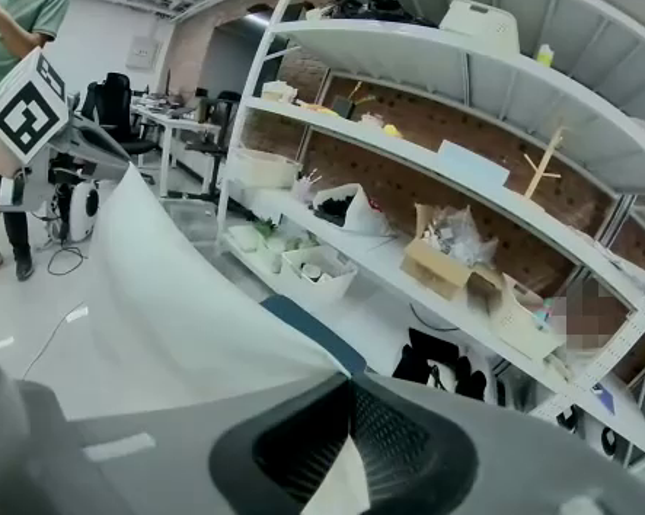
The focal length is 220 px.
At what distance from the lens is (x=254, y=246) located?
1.32 meters

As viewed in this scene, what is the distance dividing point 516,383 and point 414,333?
29.66 inches

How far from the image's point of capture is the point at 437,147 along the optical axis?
42.85 inches

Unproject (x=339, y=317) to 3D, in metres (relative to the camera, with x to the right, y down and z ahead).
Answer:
(0.085, 0.308, 1.092)

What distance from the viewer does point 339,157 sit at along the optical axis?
1.48m

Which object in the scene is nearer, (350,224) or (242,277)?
(350,224)

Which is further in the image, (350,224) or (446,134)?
(446,134)

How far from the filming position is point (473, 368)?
3.190ft

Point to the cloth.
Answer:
[335, 495]

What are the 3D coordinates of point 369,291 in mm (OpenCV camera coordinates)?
(293, 218, 1360)

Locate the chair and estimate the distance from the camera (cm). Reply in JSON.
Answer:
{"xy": [313, 330], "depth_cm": 66.1}

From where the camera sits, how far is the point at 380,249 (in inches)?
35.59

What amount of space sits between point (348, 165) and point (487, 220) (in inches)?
37.62

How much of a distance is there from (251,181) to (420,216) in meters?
0.79

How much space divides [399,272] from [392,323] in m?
0.51

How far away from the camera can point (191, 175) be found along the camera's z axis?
8.754 ft

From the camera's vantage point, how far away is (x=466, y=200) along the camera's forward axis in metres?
1.07

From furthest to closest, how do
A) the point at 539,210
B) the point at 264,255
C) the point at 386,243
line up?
the point at 264,255, the point at 386,243, the point at 539,210

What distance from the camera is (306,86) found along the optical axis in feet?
4.89

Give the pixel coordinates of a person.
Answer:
(15, 15)

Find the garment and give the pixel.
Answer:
(168,306)
